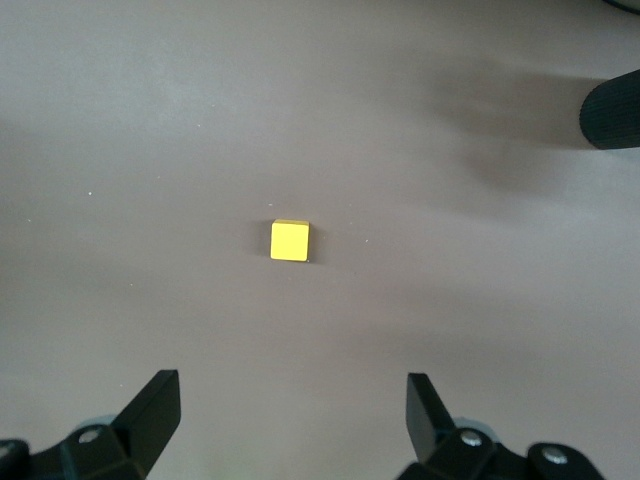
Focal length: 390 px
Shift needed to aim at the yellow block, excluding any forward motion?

Left 2.9cm, up 2.7cm

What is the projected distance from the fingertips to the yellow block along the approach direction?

36.6cm

